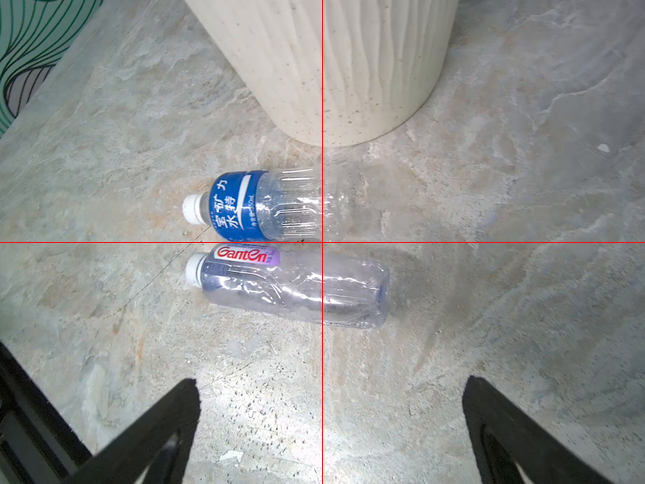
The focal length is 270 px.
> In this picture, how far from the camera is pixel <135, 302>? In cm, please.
Roughly 31.3 centimeters
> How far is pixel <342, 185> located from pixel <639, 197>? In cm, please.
Roughly 24.4 centimeters
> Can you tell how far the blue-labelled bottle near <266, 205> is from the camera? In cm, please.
Roughly 23.2 centimeters
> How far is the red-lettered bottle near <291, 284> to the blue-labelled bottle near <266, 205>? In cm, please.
Roughly 6.7 centimeters
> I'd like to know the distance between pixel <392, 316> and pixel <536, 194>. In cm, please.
Roughly 16.0 centimeters
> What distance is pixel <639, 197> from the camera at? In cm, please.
Roughly 21.1 centimeters
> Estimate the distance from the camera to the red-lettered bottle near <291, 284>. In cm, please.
Roughly 21.8 centimeters
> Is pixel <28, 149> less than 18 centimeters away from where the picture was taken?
No
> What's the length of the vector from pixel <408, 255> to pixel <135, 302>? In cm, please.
Roughly 30.0 centimeters
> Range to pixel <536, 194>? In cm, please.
Roughly 23.3 centimeters
